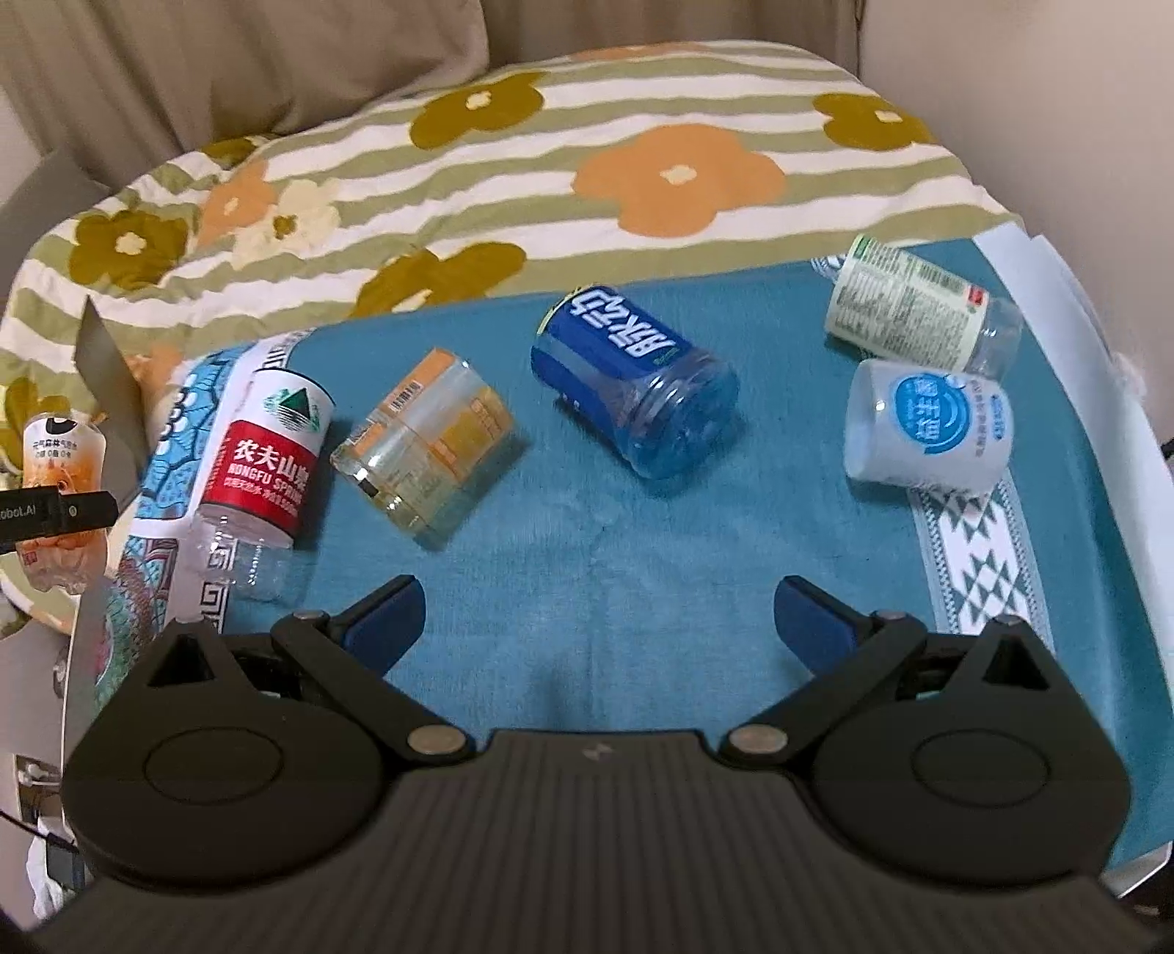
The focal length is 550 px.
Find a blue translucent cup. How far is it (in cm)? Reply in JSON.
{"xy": [632, 381], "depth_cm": 23.1}
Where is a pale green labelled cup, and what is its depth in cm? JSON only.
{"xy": [918, 315], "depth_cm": 23.6}
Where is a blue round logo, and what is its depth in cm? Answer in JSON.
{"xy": [929, 425], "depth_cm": 20.1}
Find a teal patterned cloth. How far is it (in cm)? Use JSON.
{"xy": [661, 572], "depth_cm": 24.6}
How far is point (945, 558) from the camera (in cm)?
22.5
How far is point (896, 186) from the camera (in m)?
0.60
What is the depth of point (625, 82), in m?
0.82
